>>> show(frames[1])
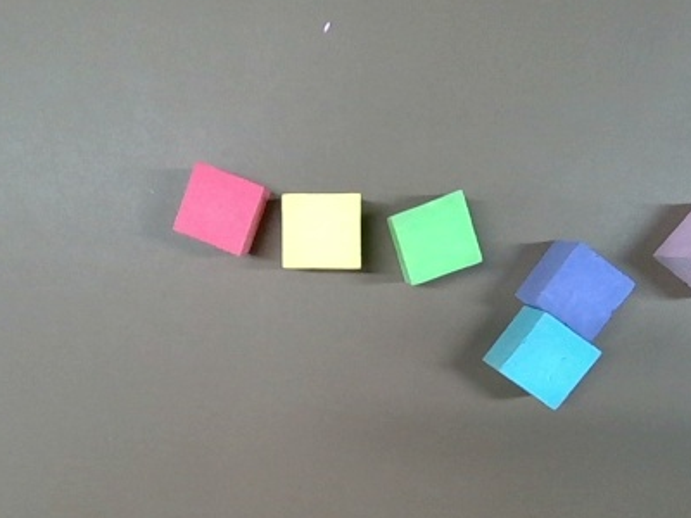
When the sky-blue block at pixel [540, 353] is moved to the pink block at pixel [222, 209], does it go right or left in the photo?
left
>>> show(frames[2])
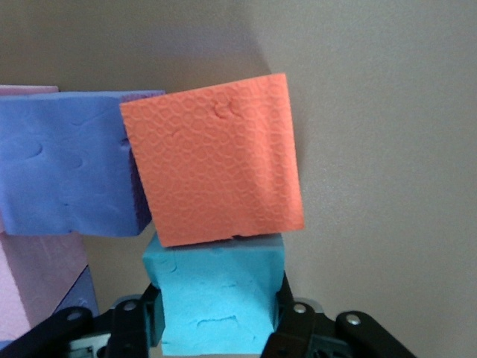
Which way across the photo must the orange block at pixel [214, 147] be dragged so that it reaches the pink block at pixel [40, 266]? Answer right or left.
left
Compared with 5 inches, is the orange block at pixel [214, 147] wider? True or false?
false
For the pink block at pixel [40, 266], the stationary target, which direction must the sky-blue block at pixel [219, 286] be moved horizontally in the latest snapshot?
left
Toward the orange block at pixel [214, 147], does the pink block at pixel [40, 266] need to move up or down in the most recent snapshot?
up
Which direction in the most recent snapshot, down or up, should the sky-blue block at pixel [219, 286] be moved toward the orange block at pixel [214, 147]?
up
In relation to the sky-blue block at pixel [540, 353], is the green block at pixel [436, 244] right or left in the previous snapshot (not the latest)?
left
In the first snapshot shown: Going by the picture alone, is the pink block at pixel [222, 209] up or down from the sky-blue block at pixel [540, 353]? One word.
up
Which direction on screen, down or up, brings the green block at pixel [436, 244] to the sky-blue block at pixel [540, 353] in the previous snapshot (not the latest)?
down
